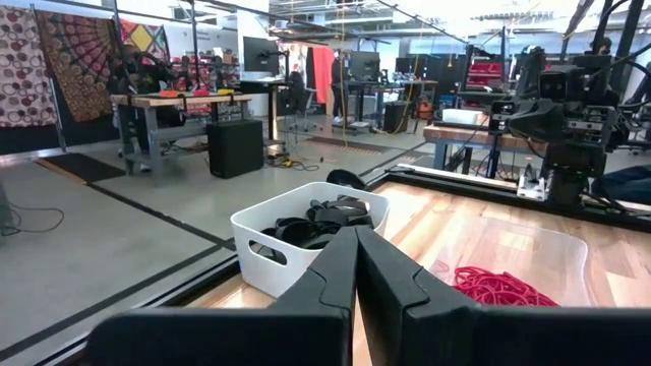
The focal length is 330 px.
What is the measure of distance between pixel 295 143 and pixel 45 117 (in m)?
3.209

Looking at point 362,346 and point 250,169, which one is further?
point 250,169

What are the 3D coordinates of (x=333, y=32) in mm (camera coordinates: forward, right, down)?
(5028, 78, -2360)

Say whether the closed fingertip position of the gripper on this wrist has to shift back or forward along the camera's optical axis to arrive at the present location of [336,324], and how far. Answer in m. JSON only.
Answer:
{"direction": "back", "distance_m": 0.075}

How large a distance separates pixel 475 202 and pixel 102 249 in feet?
7.696

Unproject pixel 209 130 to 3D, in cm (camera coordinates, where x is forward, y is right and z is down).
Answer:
(366.8, -132.7, -61.8)

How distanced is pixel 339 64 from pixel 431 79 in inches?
53.42

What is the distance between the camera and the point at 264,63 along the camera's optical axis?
428.1cm

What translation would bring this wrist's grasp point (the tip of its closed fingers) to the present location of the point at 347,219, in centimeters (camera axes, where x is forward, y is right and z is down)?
(34.3, 1.6, 2.6)

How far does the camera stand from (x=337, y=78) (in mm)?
4807

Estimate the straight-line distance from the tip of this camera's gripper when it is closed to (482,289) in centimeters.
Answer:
31.1

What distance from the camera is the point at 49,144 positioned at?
4053 mm

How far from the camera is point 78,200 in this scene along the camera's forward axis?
2923 mm

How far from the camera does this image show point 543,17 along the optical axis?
11.963 ft

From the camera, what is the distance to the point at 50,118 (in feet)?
13.110

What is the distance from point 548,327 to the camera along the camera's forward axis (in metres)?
0.035

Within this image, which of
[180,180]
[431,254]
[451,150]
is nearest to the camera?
[431,254]

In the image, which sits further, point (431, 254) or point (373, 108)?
point (373, 108)

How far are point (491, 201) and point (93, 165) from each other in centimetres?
459.6

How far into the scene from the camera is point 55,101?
13.050ft

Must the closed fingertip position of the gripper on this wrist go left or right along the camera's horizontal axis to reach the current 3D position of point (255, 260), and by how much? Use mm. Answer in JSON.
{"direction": "left", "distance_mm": 92}

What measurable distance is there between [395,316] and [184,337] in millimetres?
42

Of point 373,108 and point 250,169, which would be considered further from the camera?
point 373,108

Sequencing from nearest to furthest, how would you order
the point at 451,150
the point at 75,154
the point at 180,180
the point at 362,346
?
the point at 362,346 → the point at 451,150 → the point at 180,180 → the point at 75,154

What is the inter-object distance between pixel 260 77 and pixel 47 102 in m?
2.586

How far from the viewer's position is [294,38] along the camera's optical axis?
16.412 ft

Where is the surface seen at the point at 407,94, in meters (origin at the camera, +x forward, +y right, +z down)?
(5.068, 1.222, -1.418)
